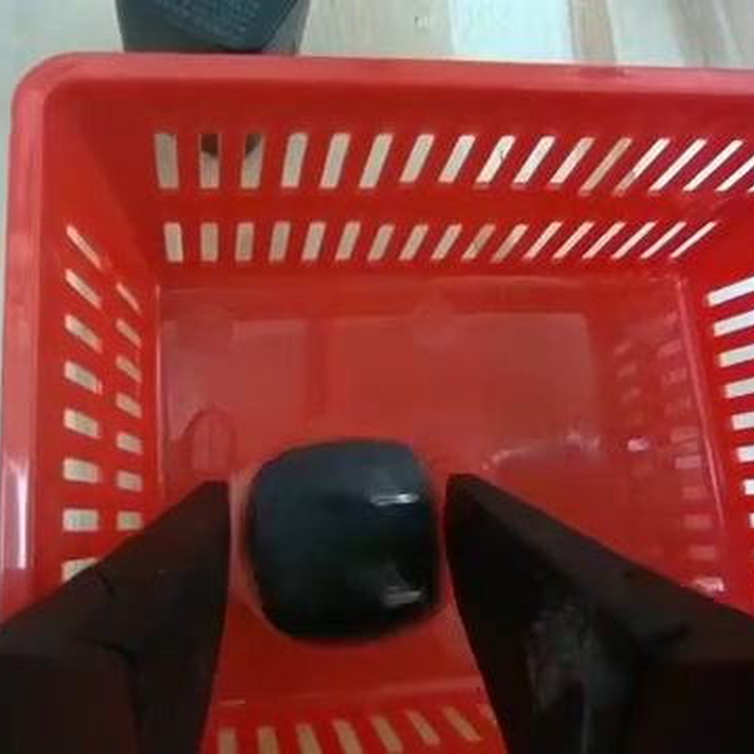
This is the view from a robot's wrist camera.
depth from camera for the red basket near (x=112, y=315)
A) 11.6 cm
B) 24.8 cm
A
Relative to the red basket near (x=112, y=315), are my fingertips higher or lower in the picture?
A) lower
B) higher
A
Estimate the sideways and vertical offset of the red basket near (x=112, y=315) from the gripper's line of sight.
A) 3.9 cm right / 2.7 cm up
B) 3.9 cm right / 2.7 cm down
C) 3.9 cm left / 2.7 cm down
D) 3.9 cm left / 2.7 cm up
D
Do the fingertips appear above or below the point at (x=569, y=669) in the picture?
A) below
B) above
B
